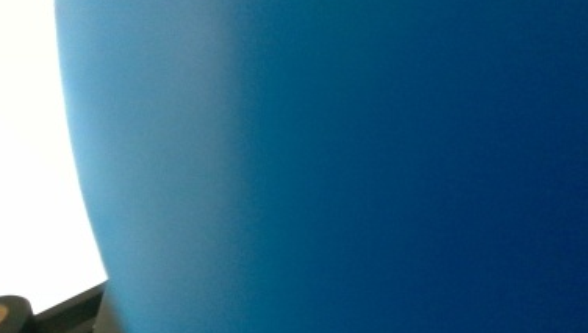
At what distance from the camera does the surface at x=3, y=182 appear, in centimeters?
I'd say 19.4 centimeters.
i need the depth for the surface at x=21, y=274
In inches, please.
The depth is 6.3 inches.
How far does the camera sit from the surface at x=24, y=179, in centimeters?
19.6 centimeters or so.
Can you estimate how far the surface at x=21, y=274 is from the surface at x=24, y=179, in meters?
About 0.063 meters apart.
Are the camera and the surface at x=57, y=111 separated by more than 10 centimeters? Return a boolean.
True
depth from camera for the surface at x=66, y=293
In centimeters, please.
It's 15.7 centimeters away.
